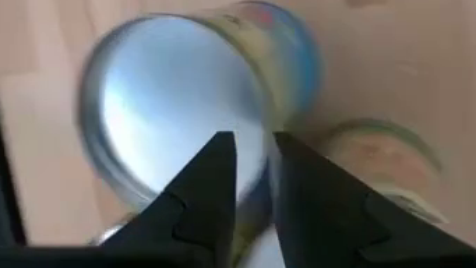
Gripper needs to go left or right to reach the can @ (373, 147)?
right
In the approach direction, what's the distance between the fingertips and the can @ (373, 147)? Round it.
6cm
